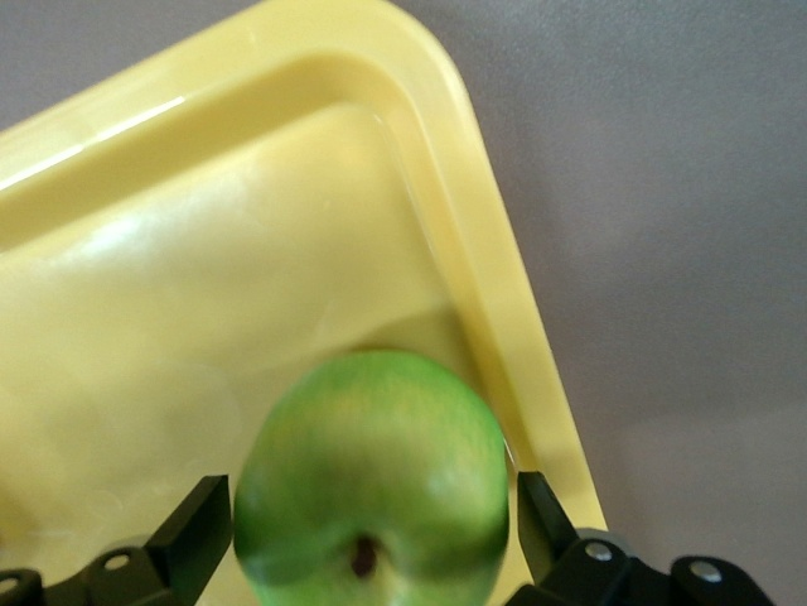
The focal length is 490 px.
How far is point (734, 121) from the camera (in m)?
0.14
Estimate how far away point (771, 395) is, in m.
0.17
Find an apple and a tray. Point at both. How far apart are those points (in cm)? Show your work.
Apple: pixel (371, 495), depth ≈ 11.5 cm
Tray: pixel (270, 201), depth ≈ 15.5 cm
Gap across the image ≈ 8.5 cm
Depth gap = 15.5 − 11.5 = 4.0 cm
Straight-line distance = √(gap across the image² + depth gap²) = √(8.5² + 4.0²) = 9.4 cm
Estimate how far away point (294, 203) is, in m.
0.15
